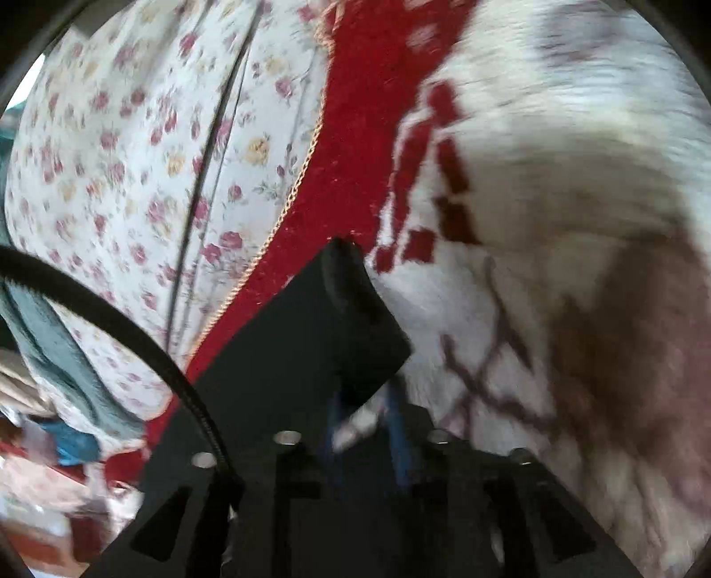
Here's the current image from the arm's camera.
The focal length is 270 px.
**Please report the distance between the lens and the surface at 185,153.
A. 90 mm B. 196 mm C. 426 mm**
B. 196 mm

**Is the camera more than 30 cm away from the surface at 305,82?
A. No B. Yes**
A. No

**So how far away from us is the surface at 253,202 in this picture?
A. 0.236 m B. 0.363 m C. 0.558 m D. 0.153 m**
A. 0.236 m

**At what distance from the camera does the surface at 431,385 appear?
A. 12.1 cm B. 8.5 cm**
A. 12.1 cm

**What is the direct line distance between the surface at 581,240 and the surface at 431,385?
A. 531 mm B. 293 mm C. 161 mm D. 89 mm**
D. 89 mm

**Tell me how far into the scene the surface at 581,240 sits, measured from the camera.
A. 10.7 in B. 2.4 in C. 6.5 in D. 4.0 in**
B. 2.4 in

